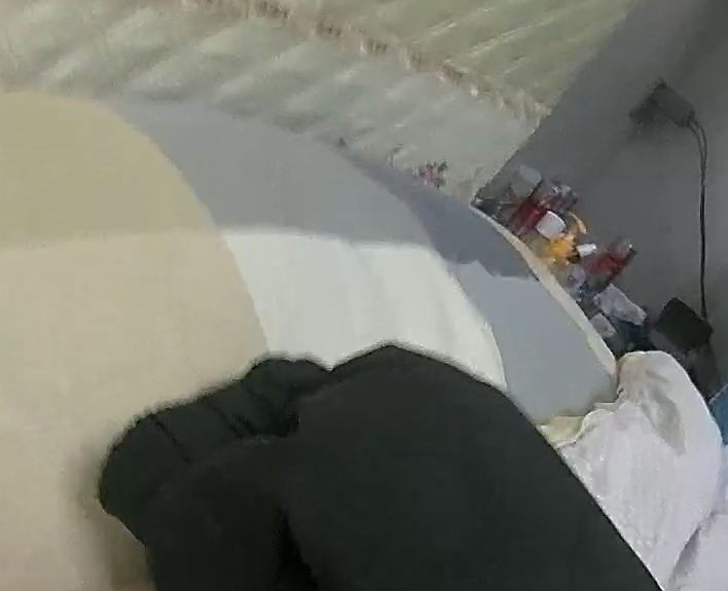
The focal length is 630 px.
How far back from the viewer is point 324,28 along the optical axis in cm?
40.7

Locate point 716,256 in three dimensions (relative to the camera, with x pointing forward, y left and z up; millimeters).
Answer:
(921, -560, 92)

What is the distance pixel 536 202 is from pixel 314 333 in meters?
0.655

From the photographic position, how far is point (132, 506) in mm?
135

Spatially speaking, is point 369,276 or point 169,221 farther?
point 369,276

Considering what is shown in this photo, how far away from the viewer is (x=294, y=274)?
255 mm

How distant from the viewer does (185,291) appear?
209 mm

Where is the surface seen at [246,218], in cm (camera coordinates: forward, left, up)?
(26.7, 4.9, 3.4)

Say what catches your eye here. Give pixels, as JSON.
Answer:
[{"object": "cuff", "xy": [213, 482]}]

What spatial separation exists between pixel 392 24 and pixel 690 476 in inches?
14.25

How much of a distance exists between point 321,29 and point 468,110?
0.215m

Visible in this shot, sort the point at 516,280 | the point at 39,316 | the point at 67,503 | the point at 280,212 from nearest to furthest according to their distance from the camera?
the point at 67,503, the point at 39,316, the point at 280,212, the point at 516,280

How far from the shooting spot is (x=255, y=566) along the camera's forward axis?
0.114 meters

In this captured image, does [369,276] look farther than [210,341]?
Yes

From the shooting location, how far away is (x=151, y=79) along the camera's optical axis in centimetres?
35.2

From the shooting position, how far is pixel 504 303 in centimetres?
38.4

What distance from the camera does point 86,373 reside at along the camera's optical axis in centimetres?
16.1

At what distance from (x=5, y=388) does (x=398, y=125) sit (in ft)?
1.455
